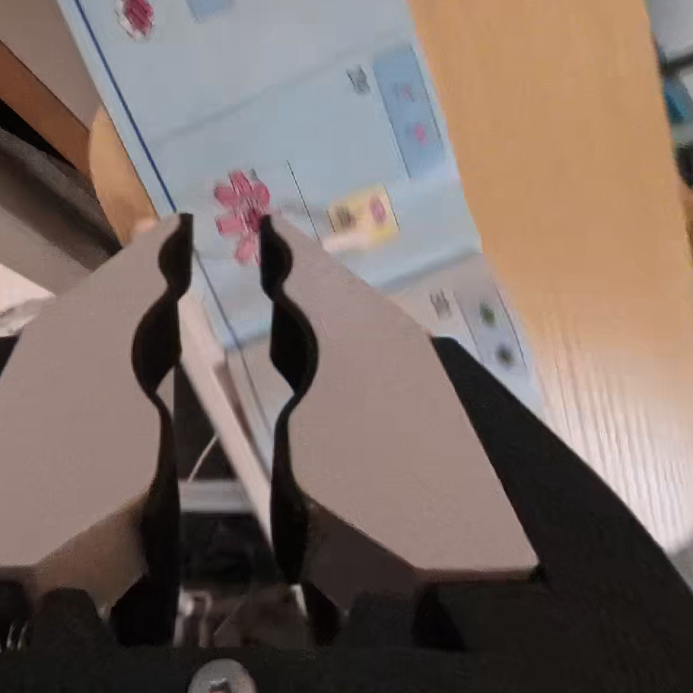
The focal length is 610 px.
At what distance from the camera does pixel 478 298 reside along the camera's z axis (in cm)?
28.7

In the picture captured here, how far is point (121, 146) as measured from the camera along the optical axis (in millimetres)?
236

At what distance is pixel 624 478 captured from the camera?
0.34 m

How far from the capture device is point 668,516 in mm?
362

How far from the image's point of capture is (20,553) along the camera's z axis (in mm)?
63

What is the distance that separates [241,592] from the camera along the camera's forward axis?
47.3 centimetres

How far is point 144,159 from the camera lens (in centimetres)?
23.9
